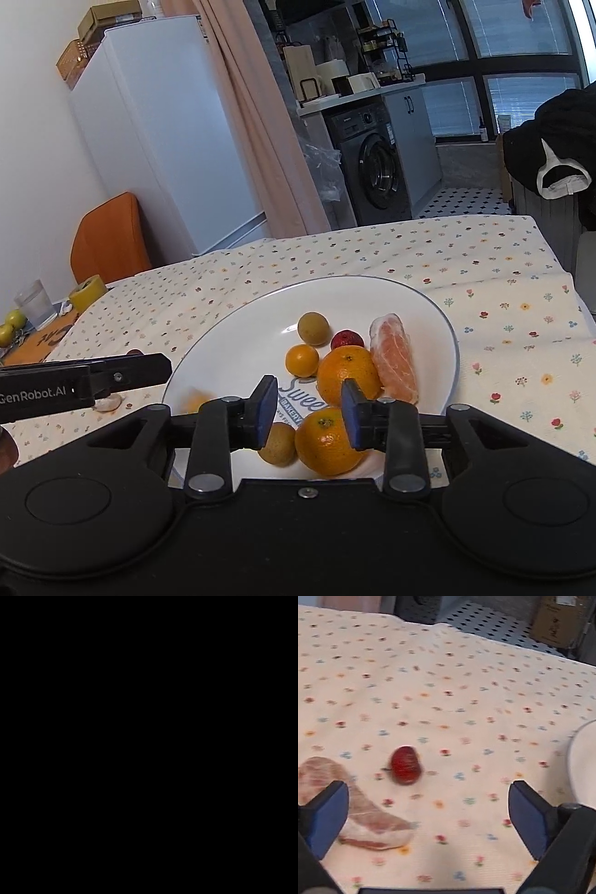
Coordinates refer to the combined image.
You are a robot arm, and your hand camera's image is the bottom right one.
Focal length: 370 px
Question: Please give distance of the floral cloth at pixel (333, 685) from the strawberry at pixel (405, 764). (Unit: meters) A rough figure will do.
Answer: Approx. 0.13 meters.

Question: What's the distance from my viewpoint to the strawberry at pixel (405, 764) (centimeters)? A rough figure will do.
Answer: Approx. 26 centimeters.

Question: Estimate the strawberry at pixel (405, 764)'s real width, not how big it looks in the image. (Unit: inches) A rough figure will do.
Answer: Approx. 1 inch.

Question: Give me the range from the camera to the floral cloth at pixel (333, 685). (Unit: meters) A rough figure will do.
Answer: Approx. 0.35 meters.

